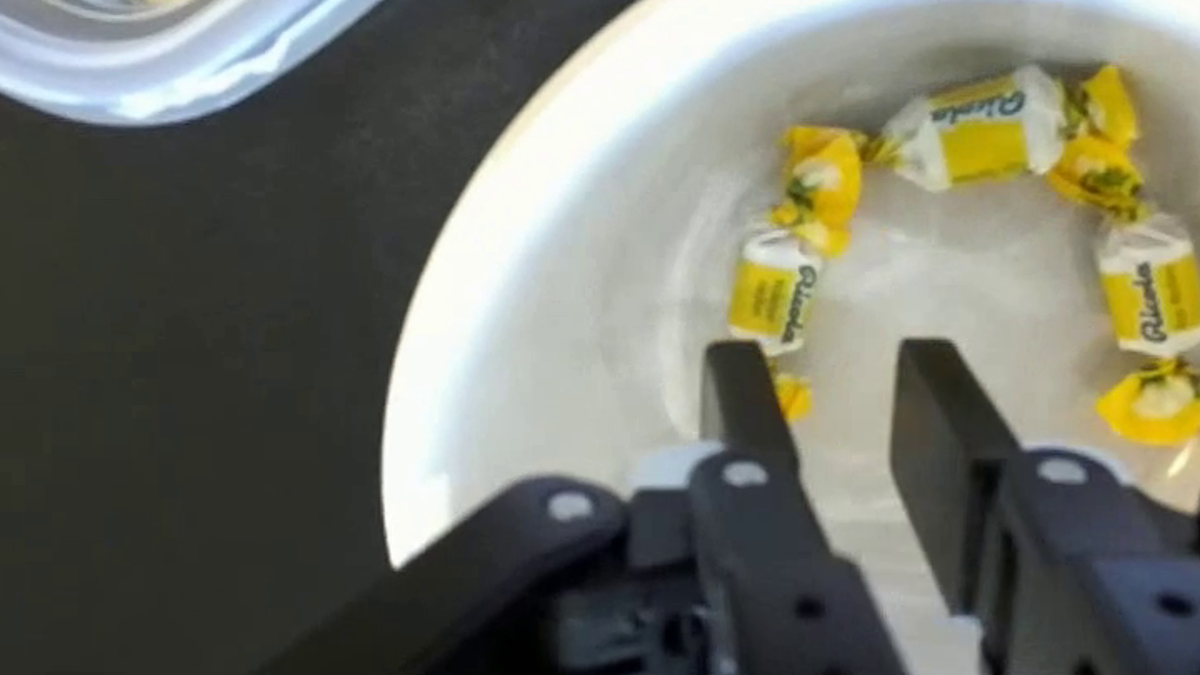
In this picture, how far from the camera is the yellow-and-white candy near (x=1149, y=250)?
20.4 centimeters
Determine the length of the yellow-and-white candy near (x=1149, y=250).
2.4 centimeters
